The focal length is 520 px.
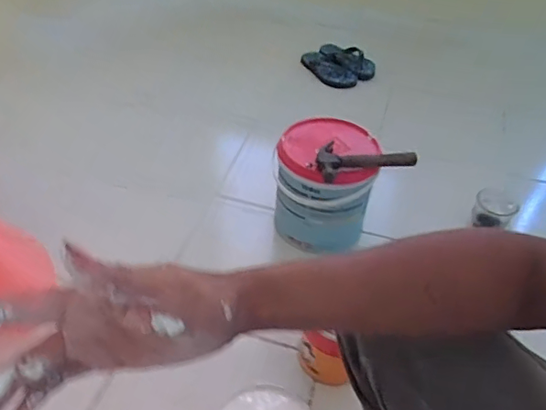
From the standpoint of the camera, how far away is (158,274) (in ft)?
0.938

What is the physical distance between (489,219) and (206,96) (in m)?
0.851

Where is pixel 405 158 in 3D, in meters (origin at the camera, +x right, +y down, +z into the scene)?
(0.220, -0.077, 0.863)

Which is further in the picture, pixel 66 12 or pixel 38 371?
pixel 66 12

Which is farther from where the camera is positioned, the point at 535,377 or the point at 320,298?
the point at 535,377

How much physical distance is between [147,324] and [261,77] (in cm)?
119.7

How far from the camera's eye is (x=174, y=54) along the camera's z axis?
4.701ft

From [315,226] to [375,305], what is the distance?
548mm

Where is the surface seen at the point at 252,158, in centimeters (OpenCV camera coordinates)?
(-6.1, -13.9, 154.2)

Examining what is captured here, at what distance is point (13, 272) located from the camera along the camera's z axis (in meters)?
0.773

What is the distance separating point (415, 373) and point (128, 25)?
121.4 cm

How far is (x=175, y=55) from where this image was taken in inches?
56.48

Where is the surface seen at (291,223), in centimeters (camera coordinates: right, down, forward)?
(3.5, 3.4, 96.2)

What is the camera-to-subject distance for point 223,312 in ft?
1.009

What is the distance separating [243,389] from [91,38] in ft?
3.680

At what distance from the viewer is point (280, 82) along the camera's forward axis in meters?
1.425

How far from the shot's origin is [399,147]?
1.802m

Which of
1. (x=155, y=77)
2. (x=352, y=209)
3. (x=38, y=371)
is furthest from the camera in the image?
(x=155, y=77)

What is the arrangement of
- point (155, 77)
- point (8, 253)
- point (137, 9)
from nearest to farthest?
point (8, 253), point (137, 9), point (155, 77)

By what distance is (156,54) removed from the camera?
1.424m

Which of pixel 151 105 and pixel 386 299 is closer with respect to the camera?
pixel 386 299

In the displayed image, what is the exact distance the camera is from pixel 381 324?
1.291ft

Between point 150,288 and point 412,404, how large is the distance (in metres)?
0.269
